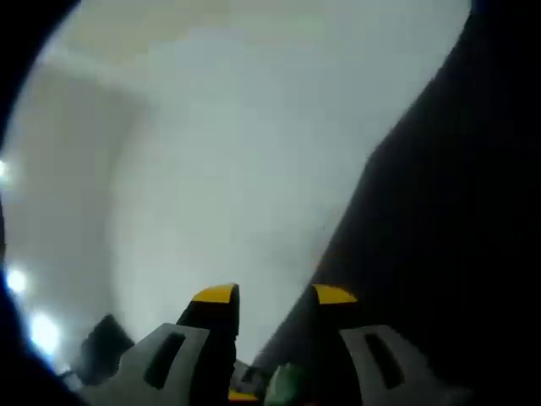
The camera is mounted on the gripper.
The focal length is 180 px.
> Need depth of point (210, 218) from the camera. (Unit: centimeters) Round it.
72
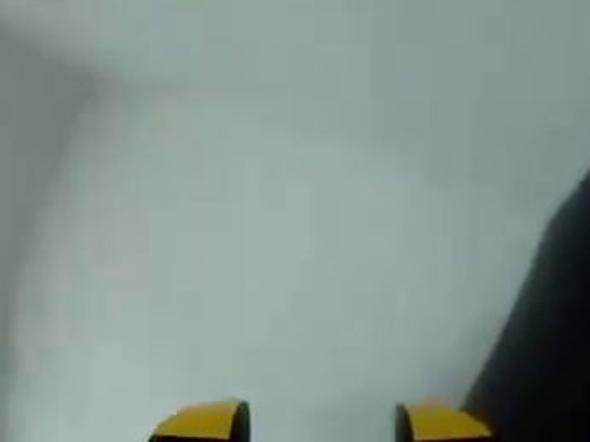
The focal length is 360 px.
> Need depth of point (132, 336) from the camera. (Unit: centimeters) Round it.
85
